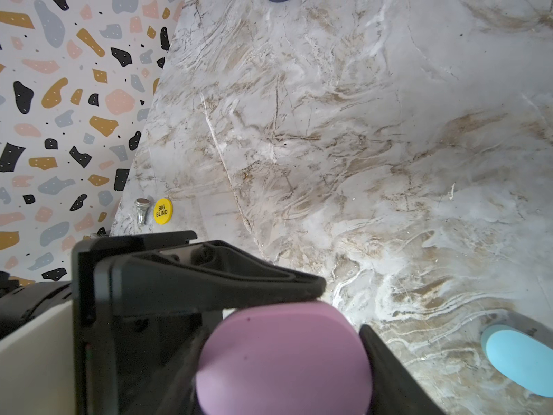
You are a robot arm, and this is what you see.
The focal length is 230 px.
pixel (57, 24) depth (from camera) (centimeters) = 44.7
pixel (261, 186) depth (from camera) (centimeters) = 38.4
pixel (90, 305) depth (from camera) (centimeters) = 10.0
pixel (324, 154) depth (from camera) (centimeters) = 33.9
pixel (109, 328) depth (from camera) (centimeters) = 9.2
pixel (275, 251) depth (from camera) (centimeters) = 35.8
